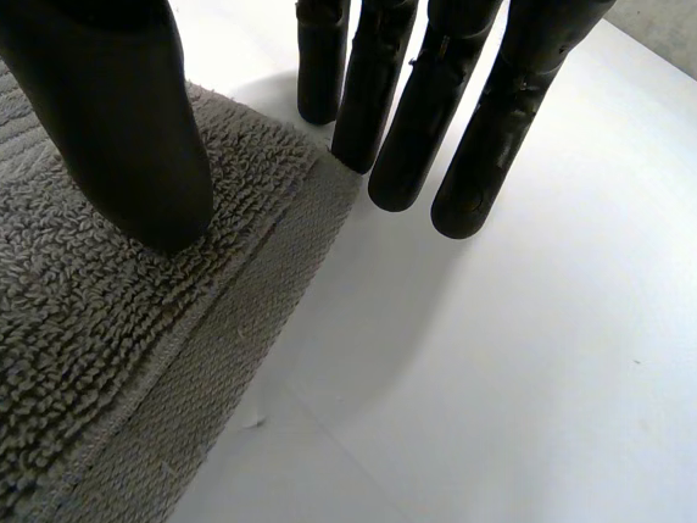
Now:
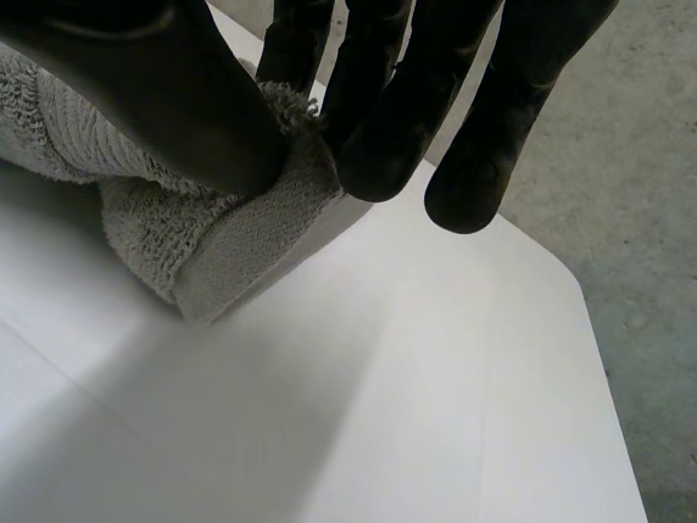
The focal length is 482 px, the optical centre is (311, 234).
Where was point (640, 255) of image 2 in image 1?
out of view
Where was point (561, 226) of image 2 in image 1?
out of view
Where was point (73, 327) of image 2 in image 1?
[433, 440]
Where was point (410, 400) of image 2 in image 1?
out of view
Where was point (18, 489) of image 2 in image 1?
out of view
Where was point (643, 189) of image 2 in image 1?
out of view
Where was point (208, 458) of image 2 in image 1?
out of view
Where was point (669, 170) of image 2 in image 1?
out of view
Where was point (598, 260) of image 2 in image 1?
out of view
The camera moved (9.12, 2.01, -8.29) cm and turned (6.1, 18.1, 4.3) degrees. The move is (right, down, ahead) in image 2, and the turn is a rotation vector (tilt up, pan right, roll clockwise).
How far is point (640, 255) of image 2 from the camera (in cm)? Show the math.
Same point in image 1: out of view, so can't triangulate
Estimated depth ~ 59.4 cm
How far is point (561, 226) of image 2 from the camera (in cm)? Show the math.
Same point in image 1: out of view, so can't triangulate
Estimated depth ~ 61.6 cm
